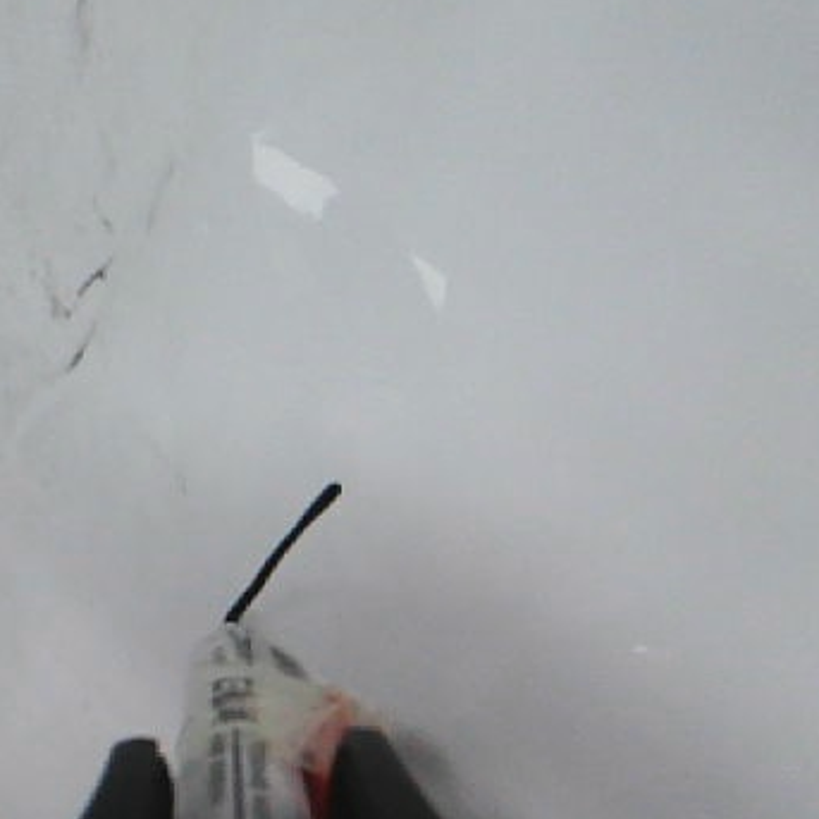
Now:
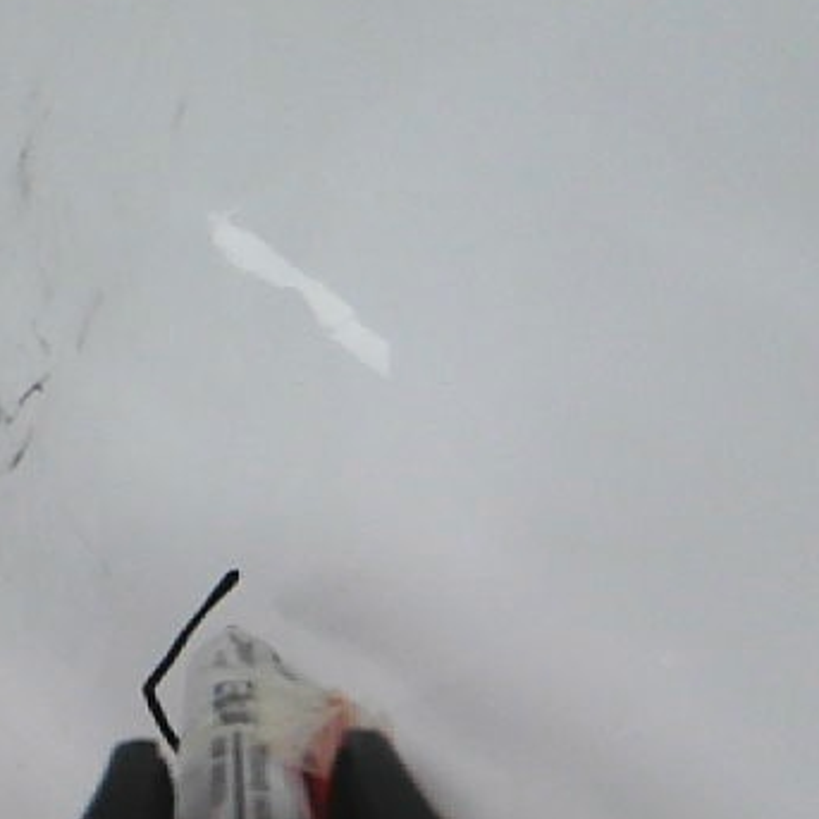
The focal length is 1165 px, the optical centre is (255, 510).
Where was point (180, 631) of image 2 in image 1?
[270, 555]
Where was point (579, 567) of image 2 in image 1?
[775, 474]
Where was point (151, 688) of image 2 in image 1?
[236, 617]
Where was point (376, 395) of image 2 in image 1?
[512, 269]
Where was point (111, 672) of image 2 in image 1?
[185, 600]
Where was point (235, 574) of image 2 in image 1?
[335, 488]
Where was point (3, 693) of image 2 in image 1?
[63, 622]
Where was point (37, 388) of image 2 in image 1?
[98, 275]
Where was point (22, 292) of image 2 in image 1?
[82, 163]
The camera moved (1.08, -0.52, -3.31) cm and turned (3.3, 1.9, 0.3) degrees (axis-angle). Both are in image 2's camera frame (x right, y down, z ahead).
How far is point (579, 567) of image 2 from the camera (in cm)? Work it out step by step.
Match in image 1: (775, 474)
Lens distortion: small
Without the rotation = (775, 474) rotated by (-3.3, -1.9, -0.3) degrees = (729, 539)
Disparity in x = 729 - 579 = 150 px
Pixels from centre = 729 - 255 = 474 px
Depth = (focal length × move right - pixels from centre × move ahead) / disparity = (1165 × 1.08 - 474 × (-3.31)) / 150 = (1258.2 - (-1568.94)) / 150 = 2827.14 / 150 = 18.8 cm
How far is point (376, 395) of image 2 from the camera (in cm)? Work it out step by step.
Match in image 1: (512, 269)
Lens distortion: small
Without the rotation = (512, 269) rotated by (-3.3, -1.9, -0.3) degrees = (468, 338)
Disparity in x = 468 - 376 = 92 px
Pixels from centre = 468 - 255 = 213 px
Depth = (focal length × move right - pixels from centre × move ahead) / disparity = (1165 × 1.08 - 213 × (-3.31)) / 92 = (1258.2 - (-705.03)) / 92 = 1963.23 / 92 = 21.3 cm
